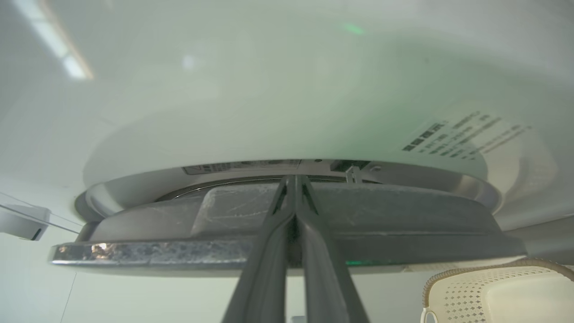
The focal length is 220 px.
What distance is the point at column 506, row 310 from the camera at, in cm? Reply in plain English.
The point at column 506, row 310 sits 37.2 cm from the camera.
